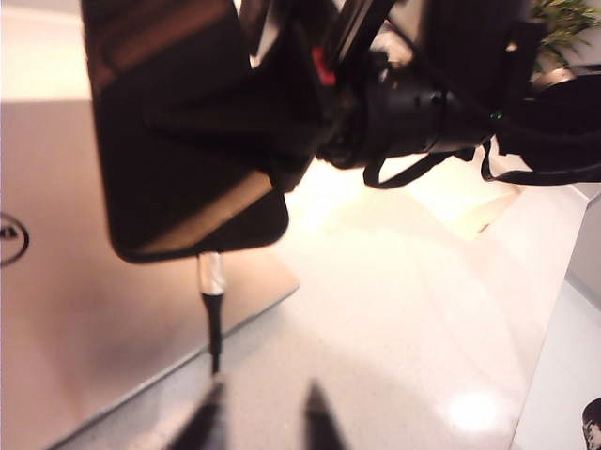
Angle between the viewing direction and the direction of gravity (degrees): 55
